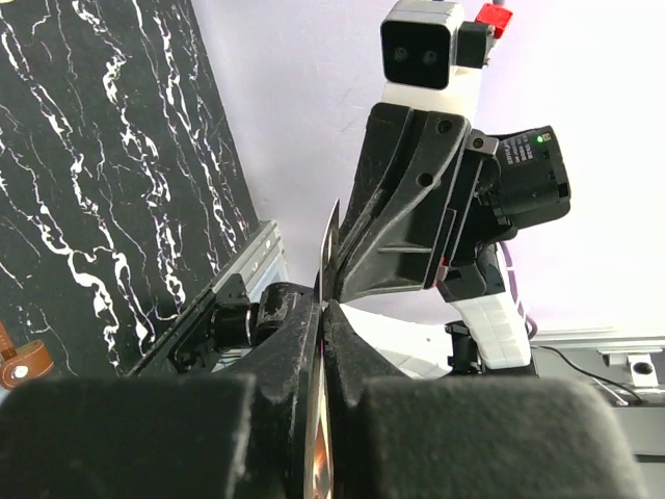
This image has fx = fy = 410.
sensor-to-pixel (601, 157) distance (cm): 61.1
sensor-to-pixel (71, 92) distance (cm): 37.5
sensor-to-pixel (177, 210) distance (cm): 51.2
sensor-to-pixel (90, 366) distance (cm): 36.3
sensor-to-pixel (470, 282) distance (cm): 34.4
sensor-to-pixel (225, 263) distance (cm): 61.3
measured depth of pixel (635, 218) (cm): 64.8
